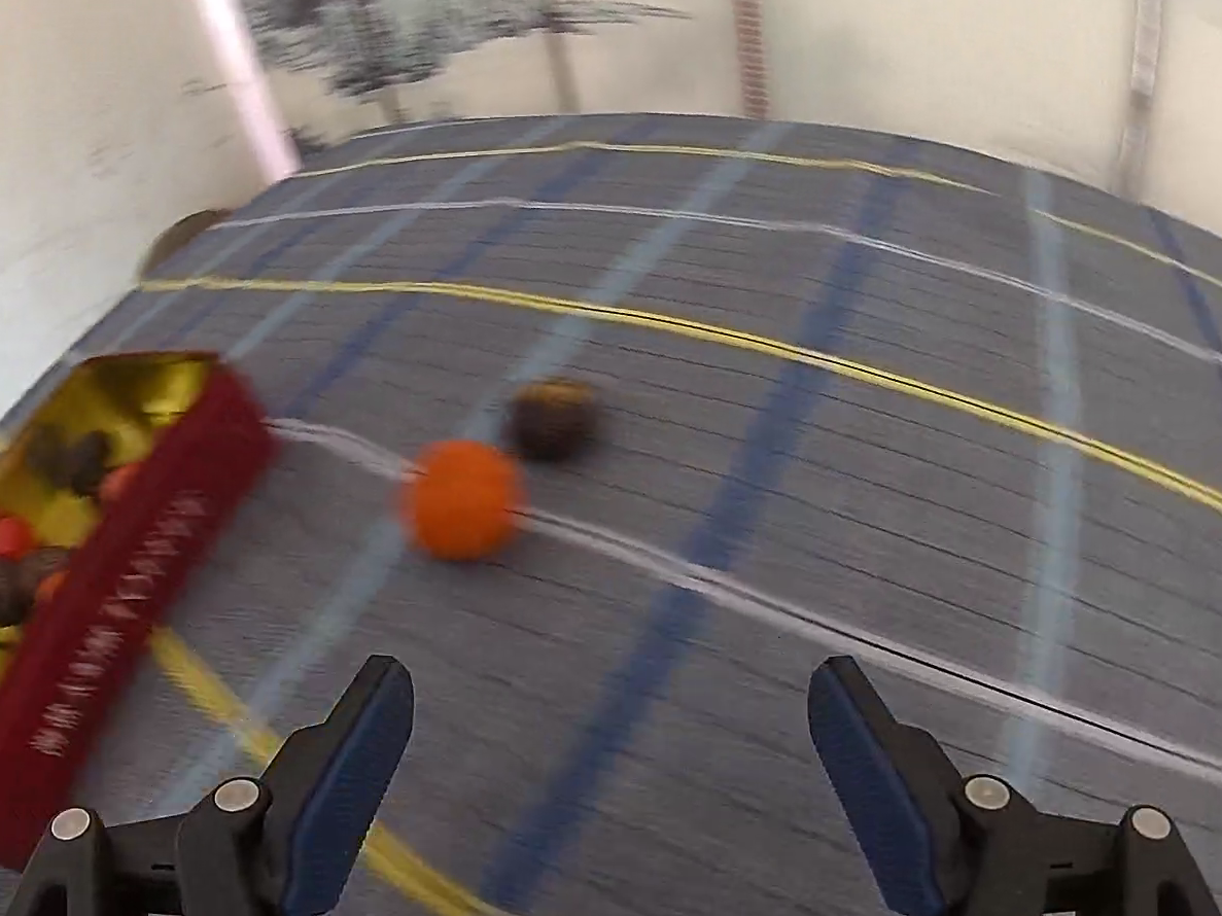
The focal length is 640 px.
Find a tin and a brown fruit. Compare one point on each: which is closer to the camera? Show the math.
Tin: pixel (100, 602), depth ≈ 16.9 cm
Brown fruit: pixel (553, 417), depth ≈ 21.0 cm
Comparison: 16.9 < 21.0
Answer: tin
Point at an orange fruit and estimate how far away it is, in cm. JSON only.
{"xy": [462, 499], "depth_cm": 18.1}
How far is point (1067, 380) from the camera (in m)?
0.207
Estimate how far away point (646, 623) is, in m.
0.173
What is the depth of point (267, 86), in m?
1.292
